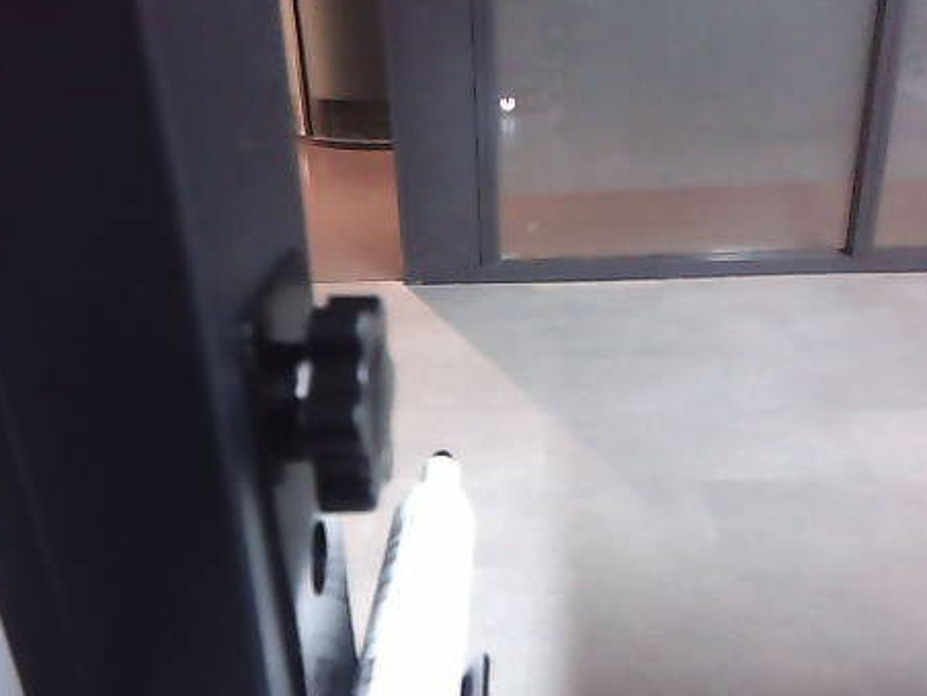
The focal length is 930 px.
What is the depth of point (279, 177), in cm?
9.8
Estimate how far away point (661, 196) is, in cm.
276.6
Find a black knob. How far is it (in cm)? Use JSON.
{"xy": [343, 428], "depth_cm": 9.0}
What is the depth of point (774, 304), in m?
2.634
